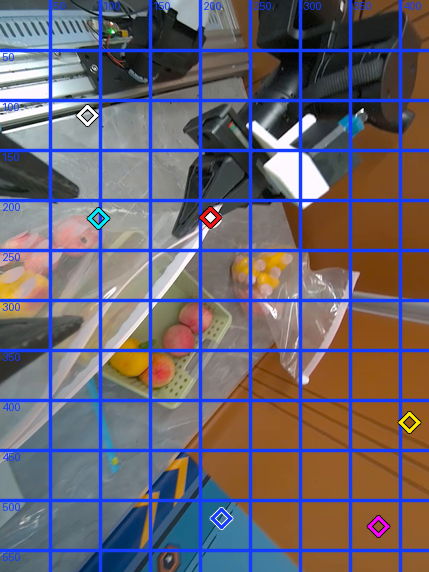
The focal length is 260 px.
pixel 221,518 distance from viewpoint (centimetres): 56
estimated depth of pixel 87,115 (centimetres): 42
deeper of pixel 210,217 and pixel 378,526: pixel 378,526
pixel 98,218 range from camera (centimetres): 46
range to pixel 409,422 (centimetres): 56
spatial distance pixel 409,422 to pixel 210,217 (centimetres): 61
